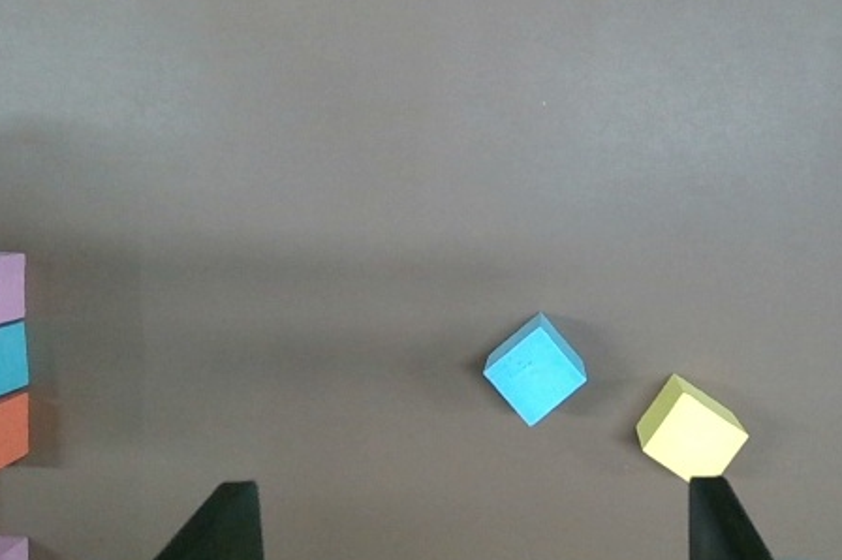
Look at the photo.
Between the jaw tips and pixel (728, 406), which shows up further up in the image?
Pixel (728, 406).

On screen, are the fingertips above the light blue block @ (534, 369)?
No.

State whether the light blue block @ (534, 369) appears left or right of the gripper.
Right.

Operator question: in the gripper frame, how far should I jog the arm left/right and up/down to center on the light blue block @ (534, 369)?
Right 22 mm, then down 106 mm.

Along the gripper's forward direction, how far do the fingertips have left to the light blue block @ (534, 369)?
Around 412 mm.

